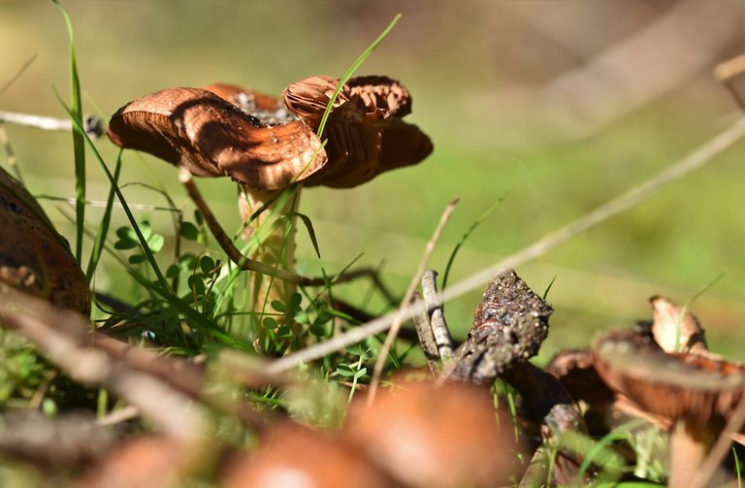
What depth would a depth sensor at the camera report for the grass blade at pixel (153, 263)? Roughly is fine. 283mm
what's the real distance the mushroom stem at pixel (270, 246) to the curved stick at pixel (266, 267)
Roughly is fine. 51mm
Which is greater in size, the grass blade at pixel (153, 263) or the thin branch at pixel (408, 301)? the grass blade
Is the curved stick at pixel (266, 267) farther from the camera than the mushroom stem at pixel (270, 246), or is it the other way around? the mushroom stem
